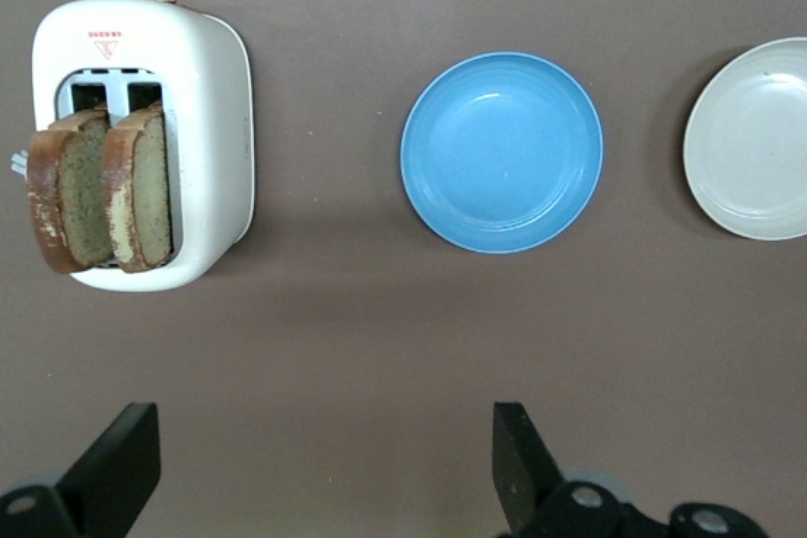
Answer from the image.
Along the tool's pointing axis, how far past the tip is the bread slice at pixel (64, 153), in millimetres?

198 millimetres.

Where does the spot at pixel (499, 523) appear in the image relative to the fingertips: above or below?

Below.

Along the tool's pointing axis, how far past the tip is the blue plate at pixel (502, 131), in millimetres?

408 millimetres.

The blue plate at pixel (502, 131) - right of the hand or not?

Yes.

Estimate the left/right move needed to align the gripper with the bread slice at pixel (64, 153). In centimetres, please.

17.9 centimetres left.

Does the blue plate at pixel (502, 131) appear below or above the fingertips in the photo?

Above.

